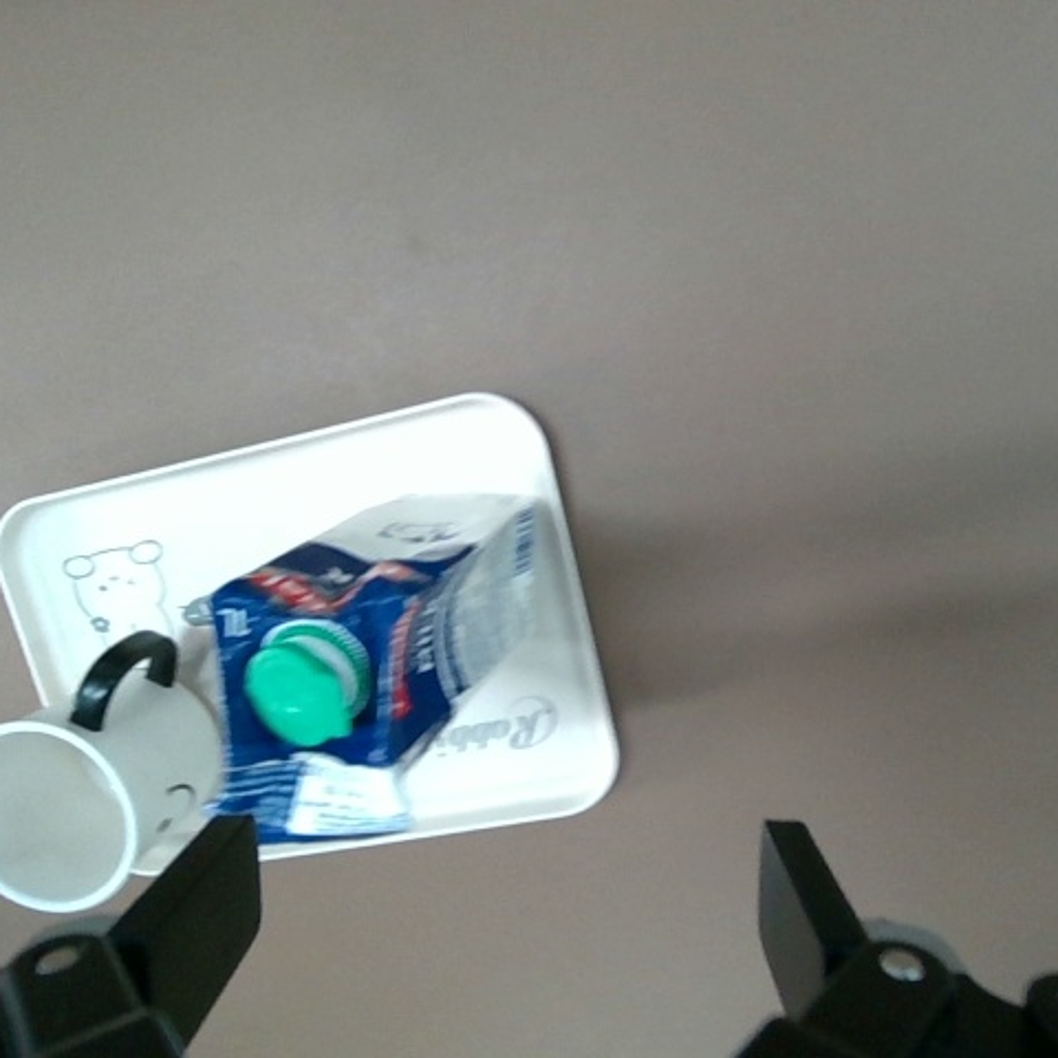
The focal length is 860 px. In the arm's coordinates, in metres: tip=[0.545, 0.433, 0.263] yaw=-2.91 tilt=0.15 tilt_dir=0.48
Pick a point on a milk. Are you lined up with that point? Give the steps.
Milk: pixel (358, 675)
Spot straight below the gripper: (625, 570)
Offset right in the image ~ -0.059 m
Offset up in the image ~ 0.010 m (measured in the arm's xy plane; from this camera angle, the point appears below the landing spot)
Image right, in the arm's axes = (cos(yaw), sin(yaw)) = (cos(-2.91), sin(-2.91)) = (-0.973, -0.230)
Image up, in the arm's axes = (-sin(yaw), cos(yaw)) = (0.230, -0.973)
Move = offset right * image right + offset up * image up = -0.059 * (-0.973, -0.230) + 0.010 * (0.230, -0.973) = (0.060, 0.004) m
Target = tip + move = (0.545, 0.433) + (0.060, 0.004) = (0.605, 0.437) m
Length of the move = sqrt(0.060**2 + 0.004**2) = 0.060 m
Lined up (within 0.02 m)? 0.060 >= 0.02, so no
